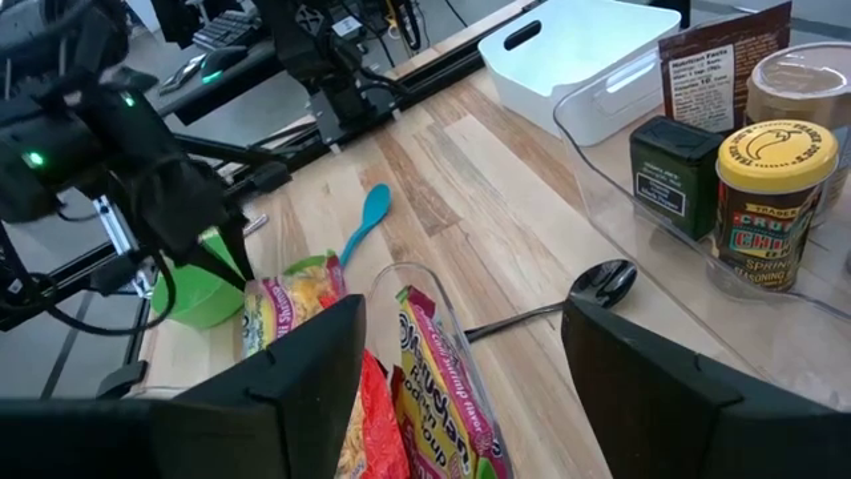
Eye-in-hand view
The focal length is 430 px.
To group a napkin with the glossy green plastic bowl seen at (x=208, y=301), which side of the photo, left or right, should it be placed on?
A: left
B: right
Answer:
A
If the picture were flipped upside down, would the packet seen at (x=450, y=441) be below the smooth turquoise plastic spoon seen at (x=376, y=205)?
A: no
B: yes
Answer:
A
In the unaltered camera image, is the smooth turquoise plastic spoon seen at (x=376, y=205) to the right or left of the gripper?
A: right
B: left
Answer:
B
